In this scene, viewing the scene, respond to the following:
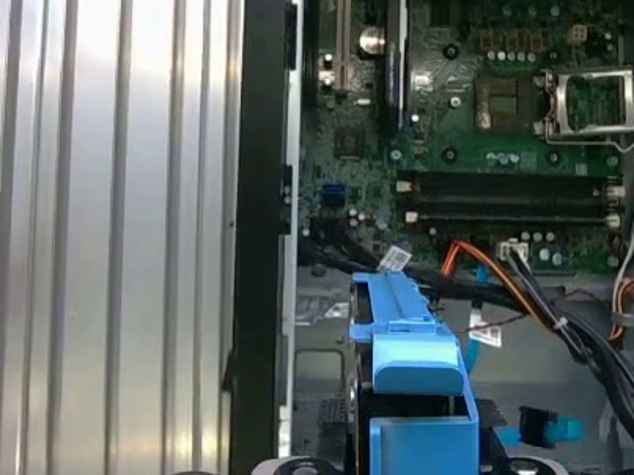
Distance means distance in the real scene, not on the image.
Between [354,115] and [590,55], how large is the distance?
6.98 inches

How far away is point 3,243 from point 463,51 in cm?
35.6

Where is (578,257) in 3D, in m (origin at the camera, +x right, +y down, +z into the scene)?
(0.185, 0.014, 0.431)

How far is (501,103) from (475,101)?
18 millimetres

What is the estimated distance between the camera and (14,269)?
46.1cm

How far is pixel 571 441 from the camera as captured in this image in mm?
429

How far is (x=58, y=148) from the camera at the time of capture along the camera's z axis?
1.510ft

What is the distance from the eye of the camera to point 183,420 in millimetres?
457

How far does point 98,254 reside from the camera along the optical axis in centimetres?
45.9

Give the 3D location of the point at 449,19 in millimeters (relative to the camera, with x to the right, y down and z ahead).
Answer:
(95, -156, 433)

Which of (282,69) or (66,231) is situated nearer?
(282,69)

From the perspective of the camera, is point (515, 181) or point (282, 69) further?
point (515, 181)

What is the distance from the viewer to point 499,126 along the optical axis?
0.430 m

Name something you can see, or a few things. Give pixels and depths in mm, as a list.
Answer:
- blue caddy (419, 411): 125 mm

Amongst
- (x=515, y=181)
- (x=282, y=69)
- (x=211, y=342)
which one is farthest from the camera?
(x=211, y=342)

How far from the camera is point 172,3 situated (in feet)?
1.504

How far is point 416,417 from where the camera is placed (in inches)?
4.87

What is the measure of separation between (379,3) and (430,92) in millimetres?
72
